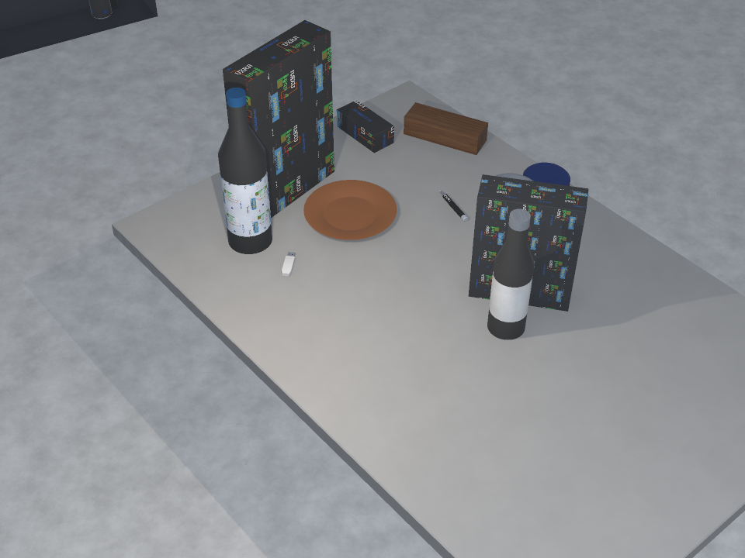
does the pen at (x=454, y=206) sit further than 3 feet away from the lens
yes
Give the depth of the surface at (x=96, y=153) relative to the camera. Report lengths in feet. Just the number.
10.0
Which is the more distant of the surface at (x=296, y=141) and the surface at (x=444, y=29)?
surface at (x=444, y=29)
From the camera, how far is the plug at (x=288, y=264)? Report lengths in feet. Just the number.
6.0
At what distance from the camera does the surface at (x=503, y=277) appear? Report lengths in feet. Just the number.
5.3
Looking at this photo, what's the depth of the box at (x=290, y=108)? Report lengths in feet. Just the number.
6.0
Can you tell me whether the surface at (x=360, y=135) or the surface at (x=257, y=176) is closer to the camera?
surface at (x=257, y=176)
